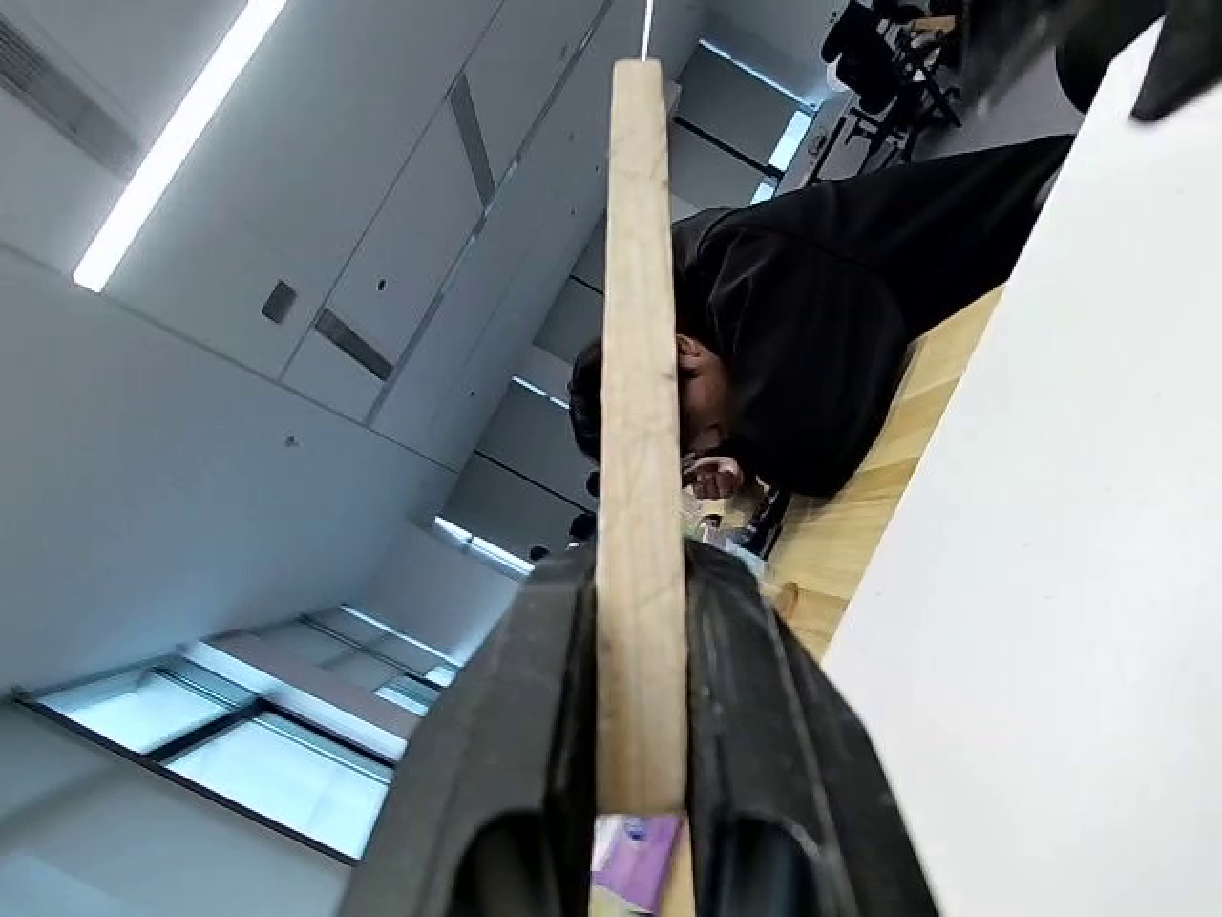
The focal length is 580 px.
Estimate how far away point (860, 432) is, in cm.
64.3
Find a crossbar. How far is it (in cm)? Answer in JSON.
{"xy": [640, 383], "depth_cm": 9.1}
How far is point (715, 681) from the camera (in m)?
0.065
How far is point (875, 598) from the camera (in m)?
0.417
